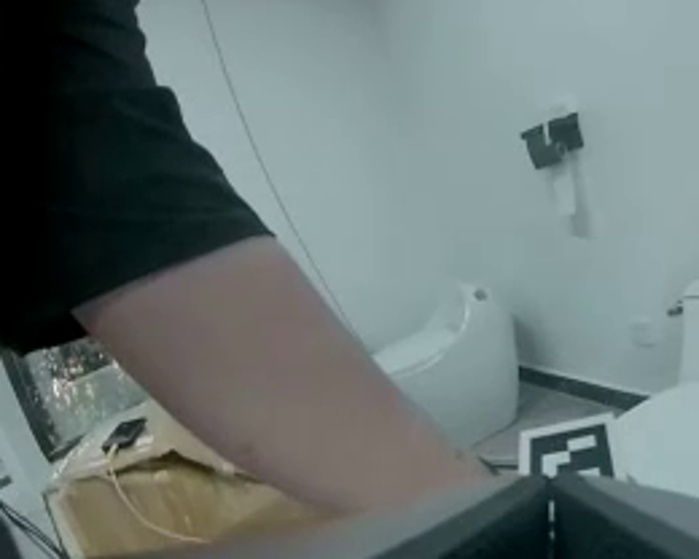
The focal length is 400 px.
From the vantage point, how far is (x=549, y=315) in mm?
1477

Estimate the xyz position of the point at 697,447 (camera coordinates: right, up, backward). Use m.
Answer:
(0.493, -0.272, -0.426)

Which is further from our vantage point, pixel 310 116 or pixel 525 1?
pixel 310 116

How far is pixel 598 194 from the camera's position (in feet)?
3.510

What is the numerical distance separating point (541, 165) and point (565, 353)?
31.06 inches

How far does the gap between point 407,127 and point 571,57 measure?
1157mm

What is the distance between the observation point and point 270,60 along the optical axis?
2.006 meters

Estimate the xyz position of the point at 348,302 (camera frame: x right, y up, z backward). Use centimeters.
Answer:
(-0.9, -11.1, -208.0)

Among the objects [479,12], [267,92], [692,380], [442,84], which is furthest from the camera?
[267,92]

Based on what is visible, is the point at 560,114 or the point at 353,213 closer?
the point at 560,114

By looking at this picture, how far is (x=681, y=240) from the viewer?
0.823 meters

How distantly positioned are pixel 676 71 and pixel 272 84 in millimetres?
1791

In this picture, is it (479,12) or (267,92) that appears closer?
(479,12)

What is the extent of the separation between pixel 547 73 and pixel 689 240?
28.29 inches

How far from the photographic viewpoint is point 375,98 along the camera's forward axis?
6.916ft

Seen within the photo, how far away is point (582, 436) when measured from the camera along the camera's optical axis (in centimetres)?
20.9

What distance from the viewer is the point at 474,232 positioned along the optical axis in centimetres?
181.5

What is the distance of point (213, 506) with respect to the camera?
83.0 centimetres

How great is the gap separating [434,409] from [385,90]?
5.349 ft

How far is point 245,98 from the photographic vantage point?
1984 mm

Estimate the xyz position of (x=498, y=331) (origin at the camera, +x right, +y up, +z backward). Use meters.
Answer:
(0.557, -0.208, -1.494)

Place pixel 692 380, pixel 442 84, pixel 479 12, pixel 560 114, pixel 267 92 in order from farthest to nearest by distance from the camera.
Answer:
pixel 267 92 > pixel 442 84 > pixel 479 12 > pixel 560 114 > pixel 692 380

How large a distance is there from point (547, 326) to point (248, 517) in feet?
4.131
